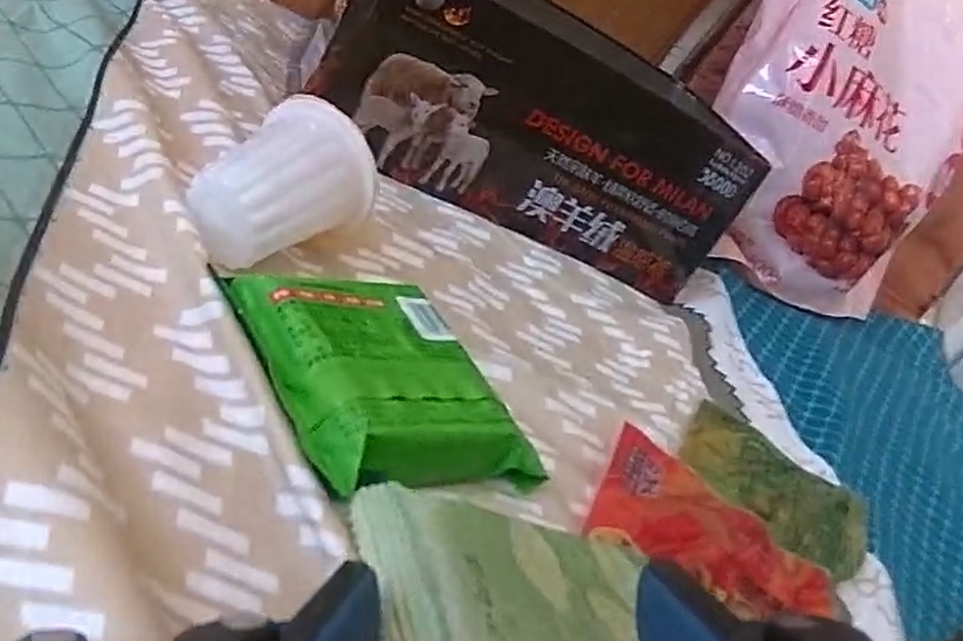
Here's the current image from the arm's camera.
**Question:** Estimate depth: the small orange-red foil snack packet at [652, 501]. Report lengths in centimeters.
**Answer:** Roughly 26.1 centimeters

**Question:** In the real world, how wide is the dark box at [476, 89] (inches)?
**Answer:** Roughly 3.5 inches

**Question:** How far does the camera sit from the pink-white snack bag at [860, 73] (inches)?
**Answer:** Roughly 17.2 inches

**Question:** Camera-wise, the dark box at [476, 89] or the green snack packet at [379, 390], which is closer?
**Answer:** The green snack packet

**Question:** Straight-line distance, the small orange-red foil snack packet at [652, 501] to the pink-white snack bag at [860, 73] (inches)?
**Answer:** Roughly 12.2 inches

